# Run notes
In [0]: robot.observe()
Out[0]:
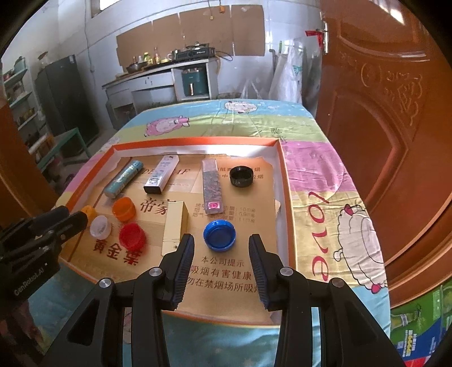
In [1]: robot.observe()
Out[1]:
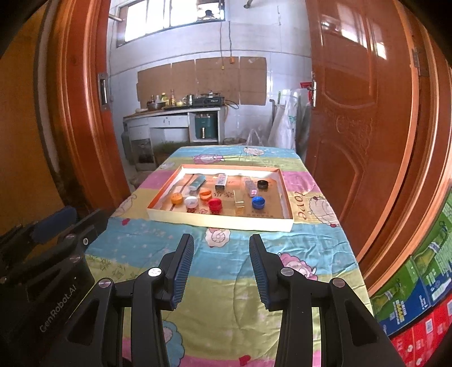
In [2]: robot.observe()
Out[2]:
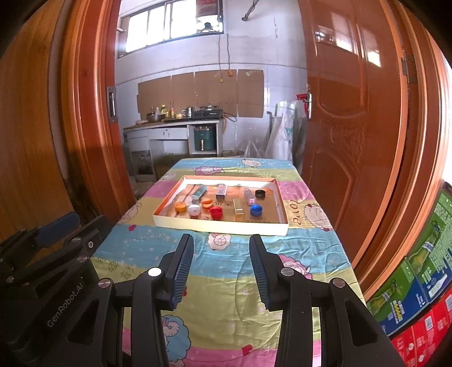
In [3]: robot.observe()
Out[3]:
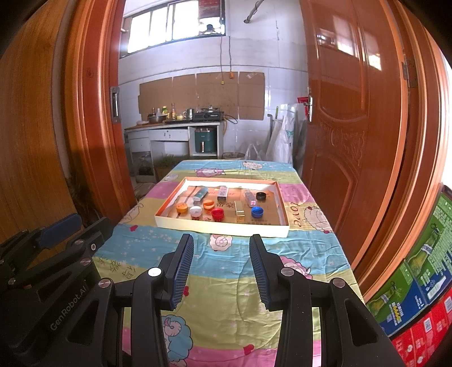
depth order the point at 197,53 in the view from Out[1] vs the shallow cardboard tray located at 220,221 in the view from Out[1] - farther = point at 197,53 in the view from Out[1]
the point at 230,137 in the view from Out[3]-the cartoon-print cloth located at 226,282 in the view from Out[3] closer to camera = cartoon-print cloth located at 226,282 in the view from Out[3]
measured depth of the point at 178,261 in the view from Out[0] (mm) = 88
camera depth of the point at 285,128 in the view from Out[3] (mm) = 1438
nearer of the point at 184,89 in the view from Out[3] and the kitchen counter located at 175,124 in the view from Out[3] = kitchen counter located at 175,124 in the view from Out[3]
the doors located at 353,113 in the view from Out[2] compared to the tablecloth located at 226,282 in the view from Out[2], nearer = tablecloth
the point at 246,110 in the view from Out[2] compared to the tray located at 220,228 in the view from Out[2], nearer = tray located at 220,228 in the view from Out[2]
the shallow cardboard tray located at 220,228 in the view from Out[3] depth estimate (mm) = 360
